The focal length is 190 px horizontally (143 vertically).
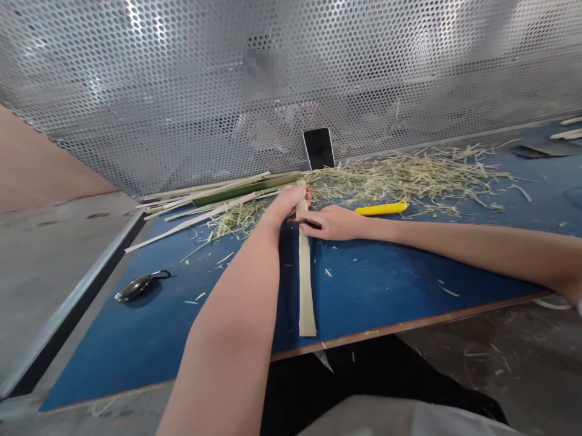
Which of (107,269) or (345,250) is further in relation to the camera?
(107,269)

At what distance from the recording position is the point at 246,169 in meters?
0.636

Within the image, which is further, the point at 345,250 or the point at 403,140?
the point at 403,140

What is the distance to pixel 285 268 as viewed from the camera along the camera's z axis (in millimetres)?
341

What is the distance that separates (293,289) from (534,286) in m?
0.348

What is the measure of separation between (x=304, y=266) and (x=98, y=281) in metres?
0.485

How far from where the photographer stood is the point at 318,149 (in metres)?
0.578

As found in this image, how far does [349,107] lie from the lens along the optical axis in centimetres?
52.5

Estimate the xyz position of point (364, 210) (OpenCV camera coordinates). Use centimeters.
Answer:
(16.6, -2.1, 41.7)

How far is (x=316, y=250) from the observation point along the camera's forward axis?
1.185 feet

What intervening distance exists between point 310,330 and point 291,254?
0.523 feet

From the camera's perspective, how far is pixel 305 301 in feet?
0.900

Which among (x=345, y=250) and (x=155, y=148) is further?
(x=155, y=148)

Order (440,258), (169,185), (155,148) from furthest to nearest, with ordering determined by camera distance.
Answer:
(169,185), (155,148), (440,258)

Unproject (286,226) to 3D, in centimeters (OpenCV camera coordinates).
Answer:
(-1.0, 2.7, 43.8)

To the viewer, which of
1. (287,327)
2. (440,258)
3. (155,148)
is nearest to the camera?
(287,327)

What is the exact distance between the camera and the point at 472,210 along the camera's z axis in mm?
378

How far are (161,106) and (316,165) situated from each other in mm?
429

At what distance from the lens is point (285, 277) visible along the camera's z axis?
327 mm

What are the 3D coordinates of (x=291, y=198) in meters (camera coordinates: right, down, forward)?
(0.002, -0.058, 0.423)

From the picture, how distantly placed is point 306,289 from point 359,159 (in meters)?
0.590

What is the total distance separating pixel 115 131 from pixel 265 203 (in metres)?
0.439

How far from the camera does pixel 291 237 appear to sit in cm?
40.5
